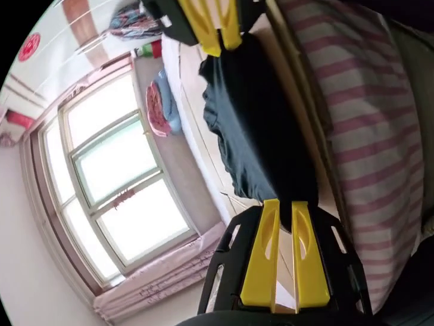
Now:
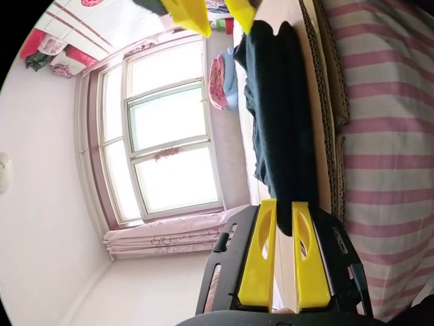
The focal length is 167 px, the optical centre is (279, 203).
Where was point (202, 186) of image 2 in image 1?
[167, 220]
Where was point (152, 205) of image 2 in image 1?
[126, 256]
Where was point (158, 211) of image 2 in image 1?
[135, 260]
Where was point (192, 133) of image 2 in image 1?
[143, 169]
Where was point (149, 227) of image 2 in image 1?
[132, 280]
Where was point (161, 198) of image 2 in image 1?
[133, 246]
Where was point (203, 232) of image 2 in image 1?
[187, 265]
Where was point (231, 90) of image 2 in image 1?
[172, 115]
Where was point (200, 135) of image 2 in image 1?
[151, 169]
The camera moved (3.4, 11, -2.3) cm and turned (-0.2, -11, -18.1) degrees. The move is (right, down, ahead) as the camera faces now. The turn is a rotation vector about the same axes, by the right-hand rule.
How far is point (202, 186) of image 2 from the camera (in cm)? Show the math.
Same point in image 1: (167, 220)
Lens distortion: too large to triangulate
Depth ≈ 495.3 cm
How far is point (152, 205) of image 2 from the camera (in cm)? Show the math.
Same point in image 1: (126, 256)
Lens distortion: too large to triangulate
Depth ≈ 462.0 cm
